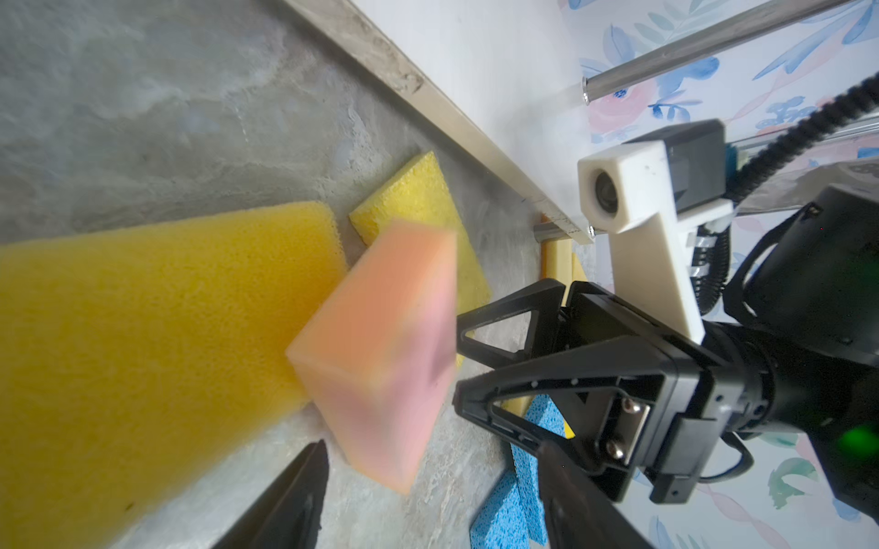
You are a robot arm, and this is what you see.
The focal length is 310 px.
Question: Tell me whether the jaws would still fall short of the blue sponge located at (499, 530) once pushed 3 cm along their axis. Answer yes or no.
Answer: yes

Question: Does reaching the blue sponge located at (499, 530) mean moving the hand left or right?
Answer: right

Question: Tell me how much farther the gripper must advance to line up with the pale yellow sponge located at (413, 197). (Unit: cm)
Answer: 12.8 cm

Question: what move, relative to the hand itself, reaches the orange-backed sponge located at (151, 321)
(Unit: cm)
Answer: 7.7 cm left / 4.1 cm up / 1.1 cm forward

